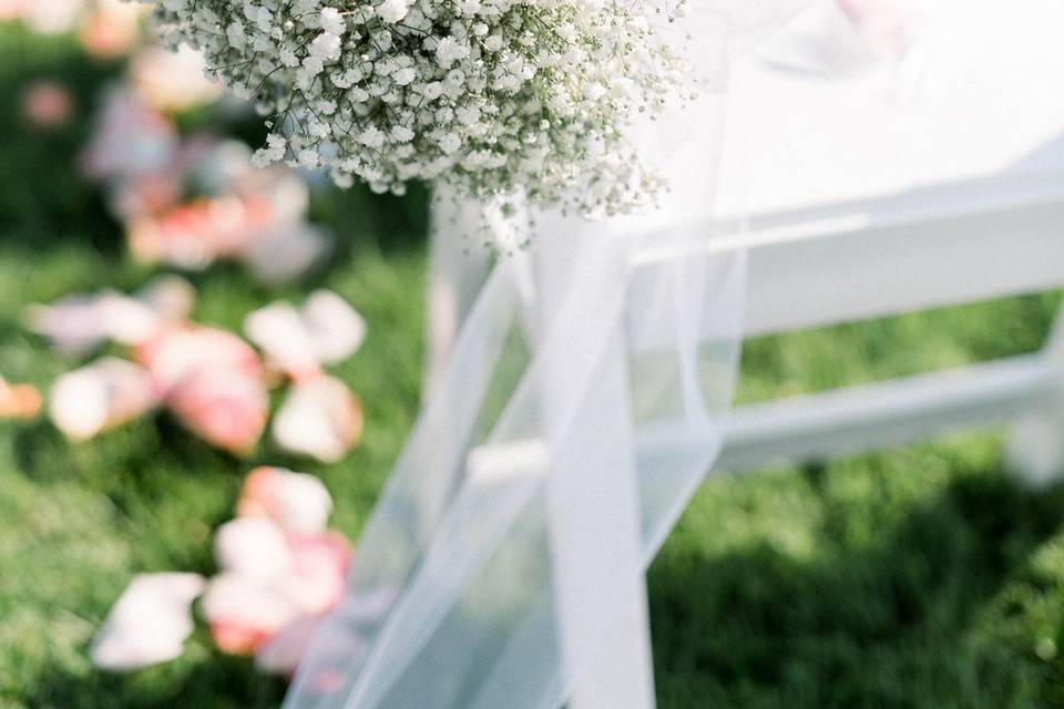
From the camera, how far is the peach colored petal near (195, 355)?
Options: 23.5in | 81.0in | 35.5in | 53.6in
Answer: 35.5in
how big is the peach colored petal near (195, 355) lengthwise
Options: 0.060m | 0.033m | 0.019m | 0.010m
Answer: 0.060m
